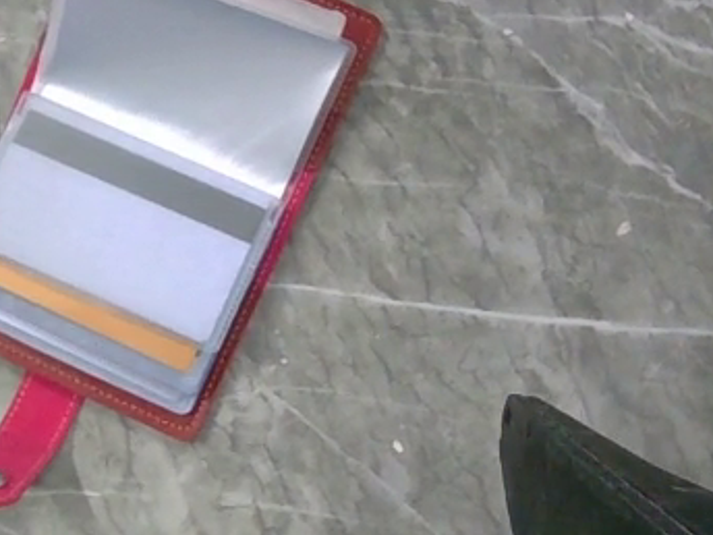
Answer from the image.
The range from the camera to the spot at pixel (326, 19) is 28.8 cm.
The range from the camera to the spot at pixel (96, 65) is 29.2 cm.
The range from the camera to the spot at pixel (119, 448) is 29.8 cm.
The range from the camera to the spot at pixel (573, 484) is 11.5 cm.
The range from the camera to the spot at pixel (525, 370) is 31.4 cm.
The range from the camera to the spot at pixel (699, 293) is 32.2 cm.
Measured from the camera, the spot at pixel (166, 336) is 28.2 cm away.
